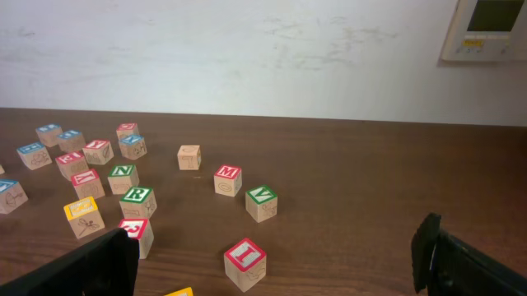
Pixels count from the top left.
From the fingertips, the distance to the block at pixel (245, 257) comes to 6.9 inches.
Laterally, the red-faced cube at pixel (97, 150) lies away from the gripper tips by 10.4 inches left.
Along where the gripper points, the separation between its tips and the green-faced cube at pixel (260, 196) is 8.1 inches.
The forward offset of the red-faced cube at pixel (97, 150) from the gripper's fingertips along the tool axis is 12.3 inches.
